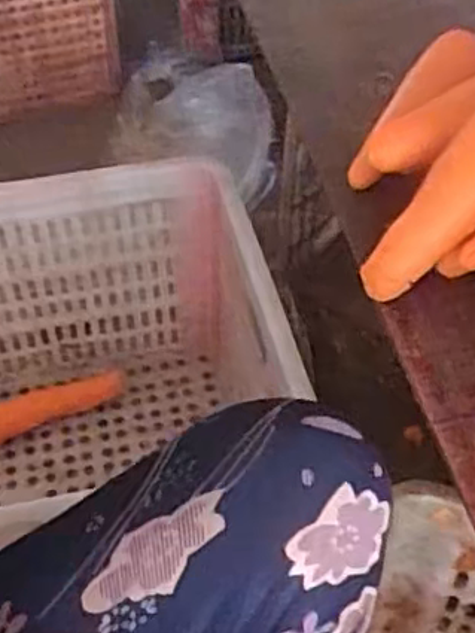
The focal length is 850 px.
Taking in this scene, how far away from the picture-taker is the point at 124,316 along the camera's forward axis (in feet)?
3.057

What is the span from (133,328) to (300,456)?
0.553 meters

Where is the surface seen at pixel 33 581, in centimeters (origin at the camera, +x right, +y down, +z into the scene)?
(-9.9, 12.9, 40.2)

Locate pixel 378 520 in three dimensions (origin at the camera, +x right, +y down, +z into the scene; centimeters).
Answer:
(7.1, 10.4, 43.3)

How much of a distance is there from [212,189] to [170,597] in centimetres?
49.5

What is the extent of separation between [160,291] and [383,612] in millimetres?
399

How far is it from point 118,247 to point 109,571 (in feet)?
1.647

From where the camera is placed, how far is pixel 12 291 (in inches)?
34.12

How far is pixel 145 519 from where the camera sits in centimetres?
40.6

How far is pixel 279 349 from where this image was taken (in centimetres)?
77.4

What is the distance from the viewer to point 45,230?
0.817 metres

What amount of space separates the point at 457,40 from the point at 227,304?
360 millimetres

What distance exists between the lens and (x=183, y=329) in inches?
37.98

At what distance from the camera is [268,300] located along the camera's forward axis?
78.0 centimetres

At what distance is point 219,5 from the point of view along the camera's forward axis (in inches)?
53.85

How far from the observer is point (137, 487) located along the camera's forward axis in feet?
1.382

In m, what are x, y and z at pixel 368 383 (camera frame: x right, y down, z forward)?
(0.149, 0.078, 0.985)

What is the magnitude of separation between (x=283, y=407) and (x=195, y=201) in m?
0.418
